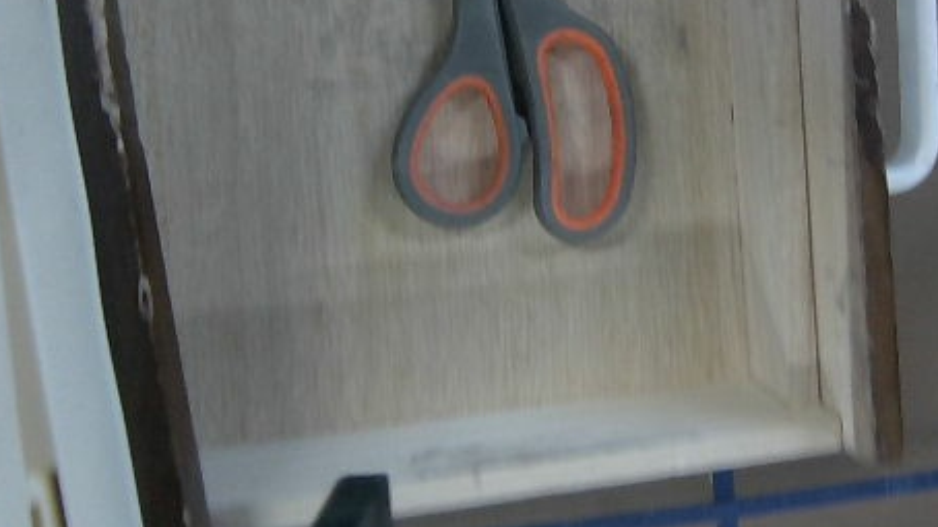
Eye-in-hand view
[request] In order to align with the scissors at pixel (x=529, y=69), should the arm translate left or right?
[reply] Left, as far as I can tell.
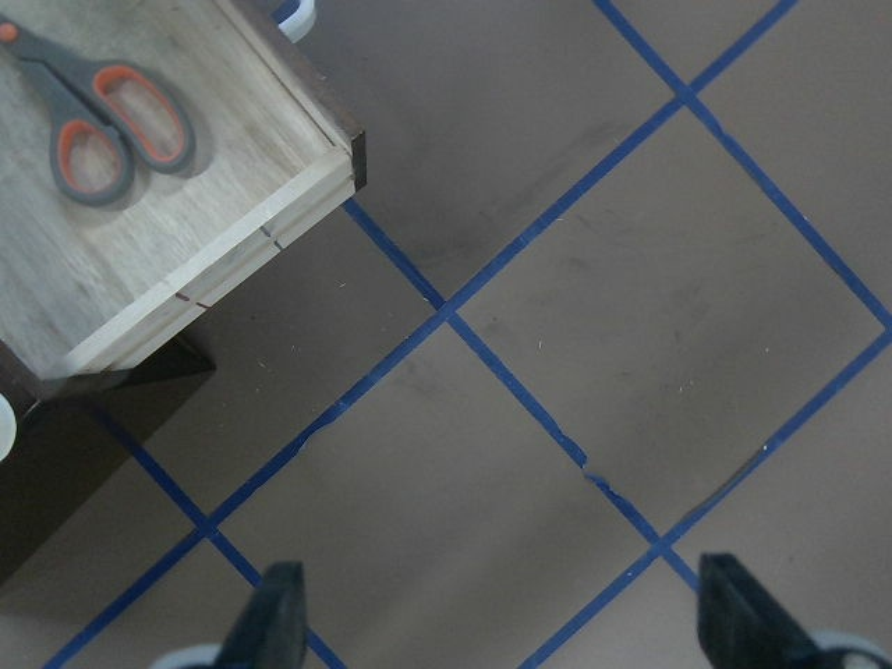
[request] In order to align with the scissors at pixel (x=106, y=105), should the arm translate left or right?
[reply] Left, as far as I can tell.
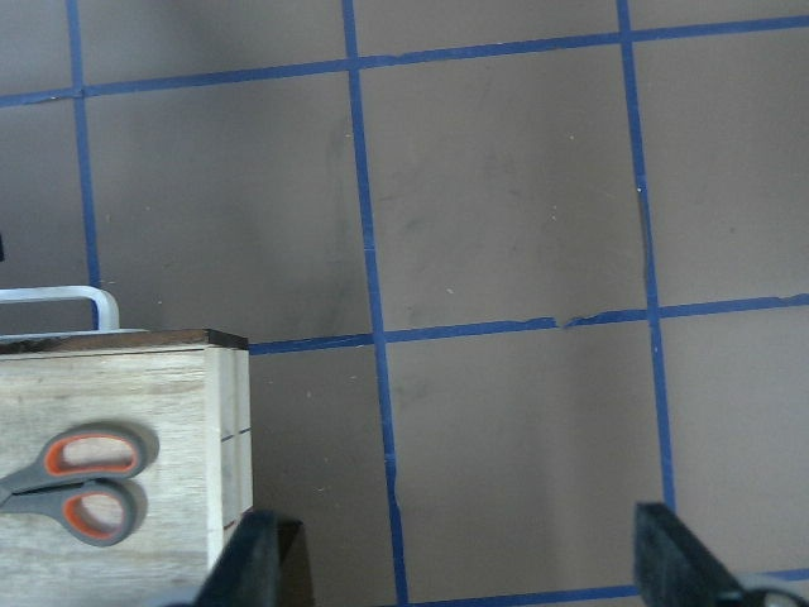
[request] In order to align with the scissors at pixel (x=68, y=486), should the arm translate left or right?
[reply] Left, as far as I can tell.
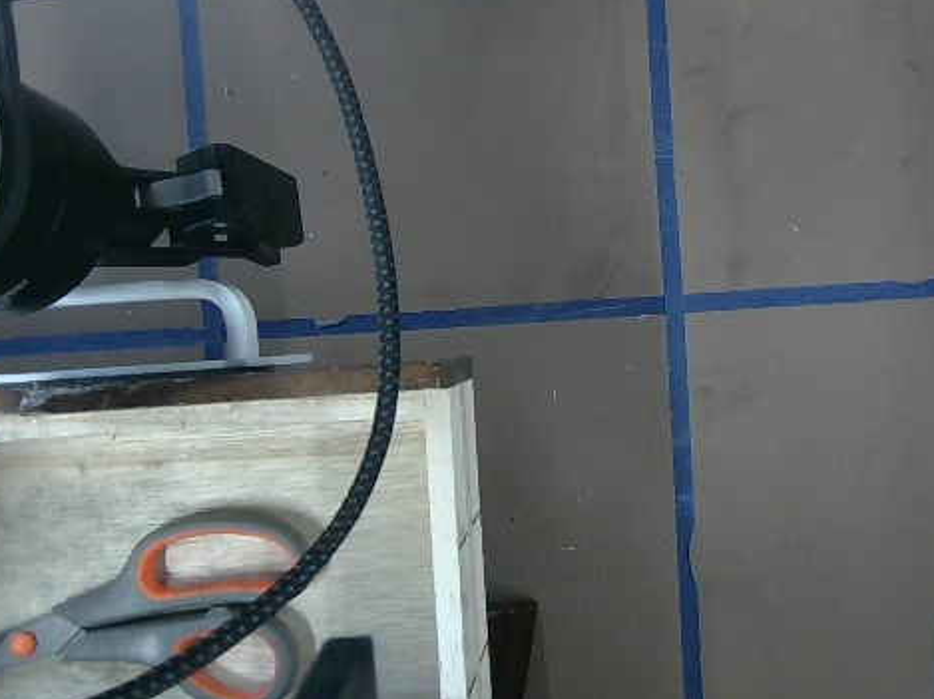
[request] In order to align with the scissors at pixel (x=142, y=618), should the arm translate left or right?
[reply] Left, as far as I can tell.
